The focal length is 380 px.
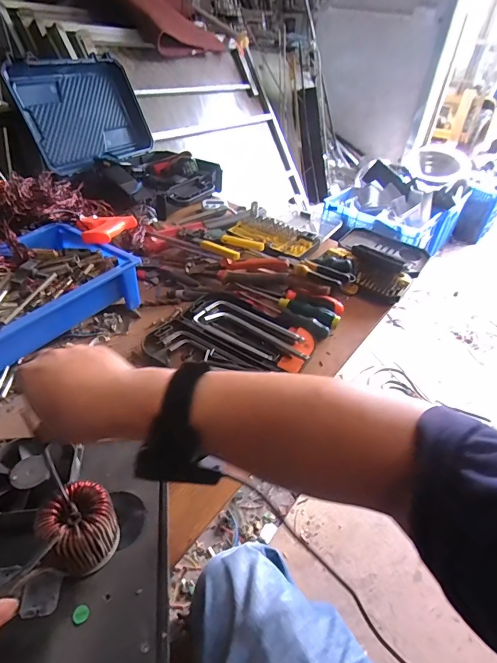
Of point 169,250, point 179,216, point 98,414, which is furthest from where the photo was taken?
point 179,216

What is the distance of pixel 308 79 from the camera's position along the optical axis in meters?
2.347

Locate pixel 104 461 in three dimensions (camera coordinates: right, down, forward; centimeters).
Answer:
(-15.3, 13.8, 40.4)

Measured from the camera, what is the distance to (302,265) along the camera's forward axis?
2.301 feet

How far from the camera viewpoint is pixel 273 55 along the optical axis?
7.660ft

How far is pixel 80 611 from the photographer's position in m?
0.312

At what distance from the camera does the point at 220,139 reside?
7.610ft

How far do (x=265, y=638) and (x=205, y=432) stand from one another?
1.165ft

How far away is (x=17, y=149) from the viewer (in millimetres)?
960

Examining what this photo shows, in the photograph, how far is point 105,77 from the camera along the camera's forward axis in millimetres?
1026

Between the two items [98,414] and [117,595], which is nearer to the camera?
[98,414]

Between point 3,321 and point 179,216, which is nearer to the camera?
point 3,321

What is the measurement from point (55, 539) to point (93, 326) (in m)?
0.367

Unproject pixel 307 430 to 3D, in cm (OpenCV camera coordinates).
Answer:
(3.9, 6.5, 25.1)

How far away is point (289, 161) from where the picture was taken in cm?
234.6

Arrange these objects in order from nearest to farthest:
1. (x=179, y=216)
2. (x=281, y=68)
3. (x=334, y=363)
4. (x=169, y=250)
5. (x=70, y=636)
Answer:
1. (x=70, y=636)
2. (x=334, y=363)
3. (x=169, y=250)
4. (x=179, y=216)
5. (x=281, y=68)

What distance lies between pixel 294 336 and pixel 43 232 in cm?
46.6

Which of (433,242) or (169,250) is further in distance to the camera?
(433,242)

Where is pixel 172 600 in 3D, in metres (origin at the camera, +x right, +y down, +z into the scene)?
(-0.185, 0.658, 0.929)

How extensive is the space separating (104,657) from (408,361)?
1.567 m

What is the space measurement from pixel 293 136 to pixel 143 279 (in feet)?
7.392

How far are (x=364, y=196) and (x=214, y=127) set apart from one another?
0.976 metres

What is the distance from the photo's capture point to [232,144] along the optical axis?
2.339 meters
